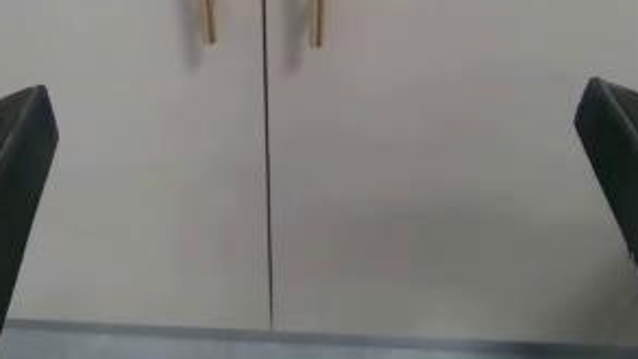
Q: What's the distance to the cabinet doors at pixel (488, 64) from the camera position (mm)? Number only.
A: 567
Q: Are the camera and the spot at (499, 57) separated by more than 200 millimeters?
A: yes
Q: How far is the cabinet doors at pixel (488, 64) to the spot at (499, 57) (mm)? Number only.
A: 10
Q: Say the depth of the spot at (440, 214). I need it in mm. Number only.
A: 698
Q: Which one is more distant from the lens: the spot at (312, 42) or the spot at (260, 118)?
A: spot at (260, 118)
